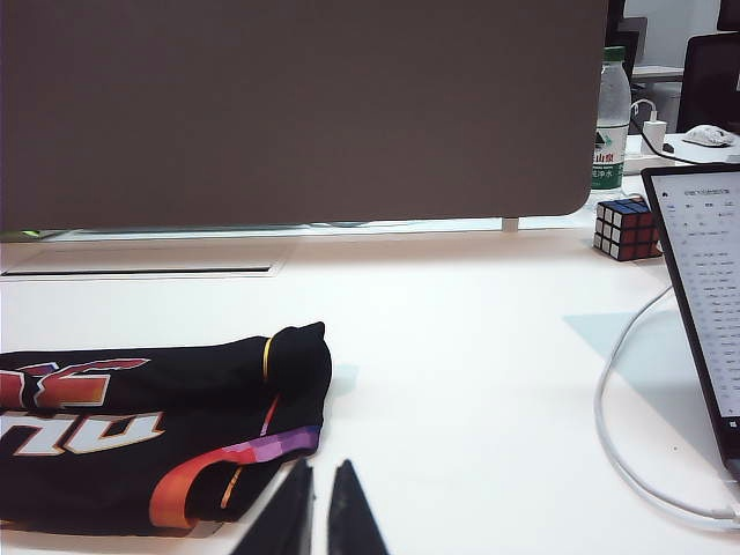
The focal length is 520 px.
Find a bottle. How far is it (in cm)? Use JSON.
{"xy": [615, 97], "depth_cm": 72.3}
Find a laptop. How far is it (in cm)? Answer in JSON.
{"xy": [695, 199], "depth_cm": 35.9}
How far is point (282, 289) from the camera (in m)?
0.601
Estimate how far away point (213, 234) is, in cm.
80.6
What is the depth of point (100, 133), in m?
0.733
